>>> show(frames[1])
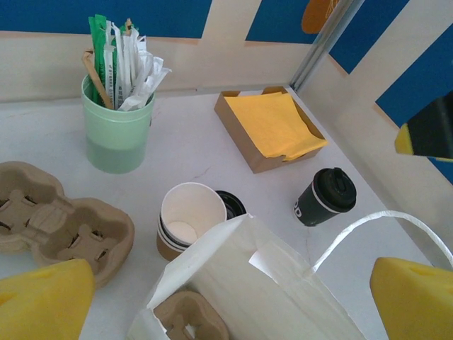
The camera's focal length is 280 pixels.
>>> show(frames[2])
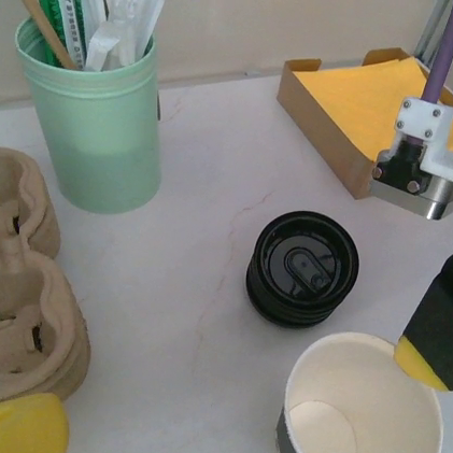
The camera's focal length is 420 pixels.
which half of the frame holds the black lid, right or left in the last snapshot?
right

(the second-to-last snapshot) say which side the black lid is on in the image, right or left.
right

